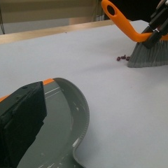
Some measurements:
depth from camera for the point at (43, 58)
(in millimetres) 349 mm from the camera.
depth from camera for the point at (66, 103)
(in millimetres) 241 mm from the camera.
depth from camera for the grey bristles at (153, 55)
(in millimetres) 346 mm from the camera.
